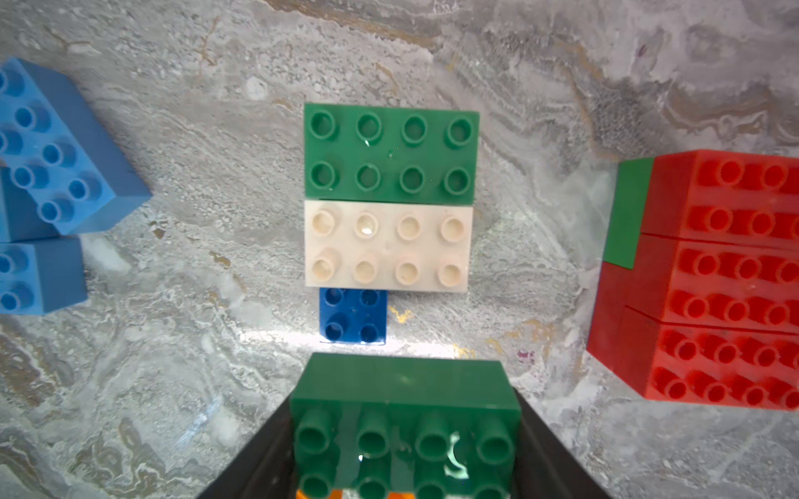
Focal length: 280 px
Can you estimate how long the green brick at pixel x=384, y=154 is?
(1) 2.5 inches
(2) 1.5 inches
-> (1)
